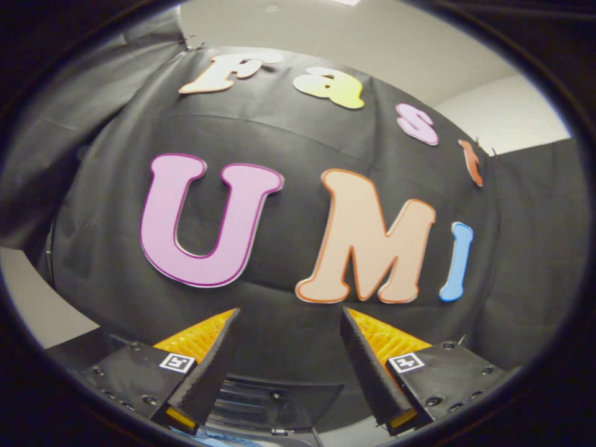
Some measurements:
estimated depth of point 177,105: 41 centimeters
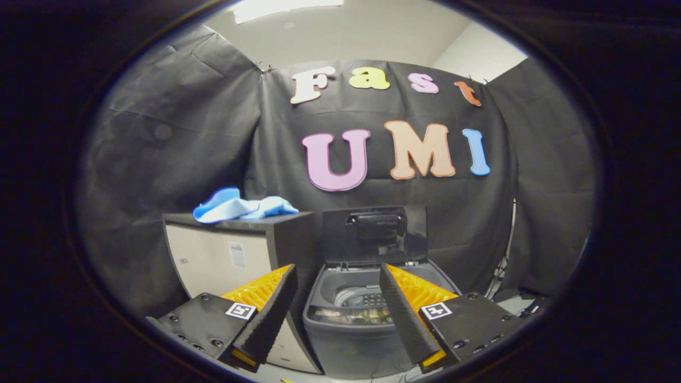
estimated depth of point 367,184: 77 centimeters
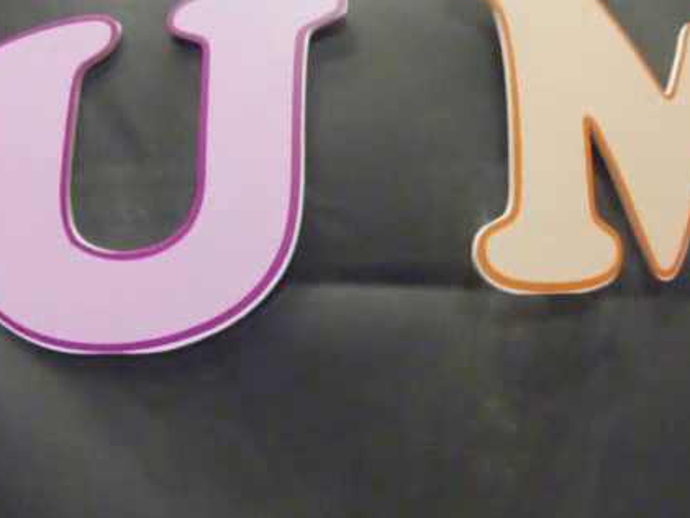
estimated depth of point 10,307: 30 centimeters
